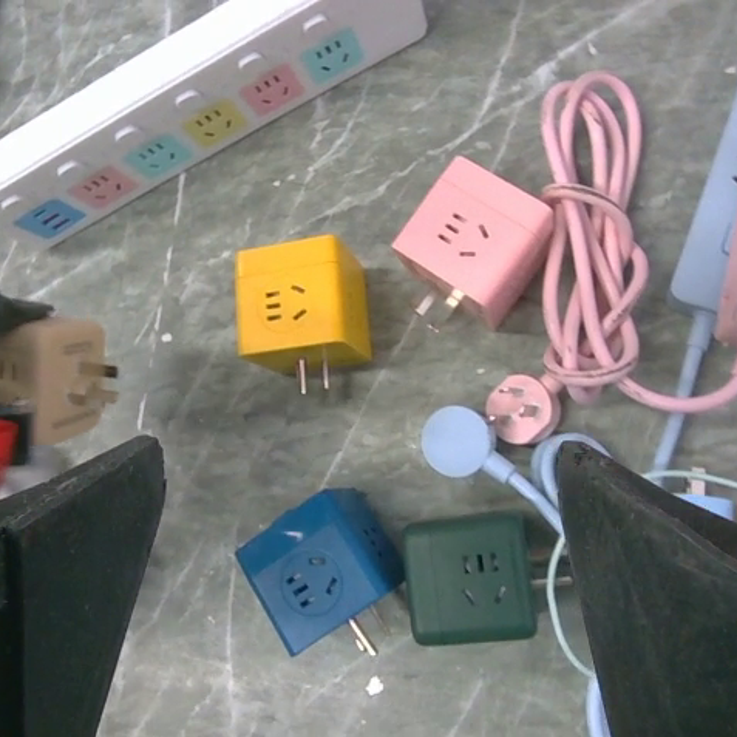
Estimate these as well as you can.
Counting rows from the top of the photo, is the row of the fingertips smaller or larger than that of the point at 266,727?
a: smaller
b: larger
a
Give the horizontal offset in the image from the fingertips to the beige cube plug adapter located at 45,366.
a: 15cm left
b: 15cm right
a
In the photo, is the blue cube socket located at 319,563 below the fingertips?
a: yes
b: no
a
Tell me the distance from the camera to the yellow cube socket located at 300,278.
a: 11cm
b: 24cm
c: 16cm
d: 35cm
d
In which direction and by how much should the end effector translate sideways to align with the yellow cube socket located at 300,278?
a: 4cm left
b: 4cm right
a
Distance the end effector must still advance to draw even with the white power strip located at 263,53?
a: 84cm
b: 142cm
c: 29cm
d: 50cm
c
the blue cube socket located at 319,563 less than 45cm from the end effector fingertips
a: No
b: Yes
b
